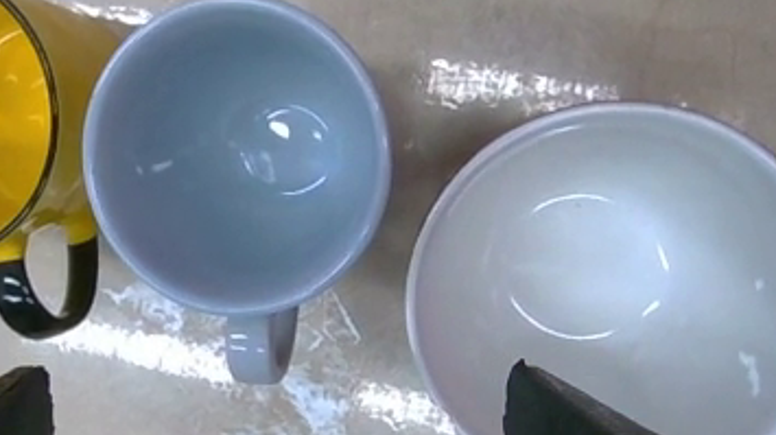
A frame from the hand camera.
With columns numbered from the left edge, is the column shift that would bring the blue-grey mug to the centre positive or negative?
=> Positive.
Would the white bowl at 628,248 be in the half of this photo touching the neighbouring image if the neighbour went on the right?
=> Yes.
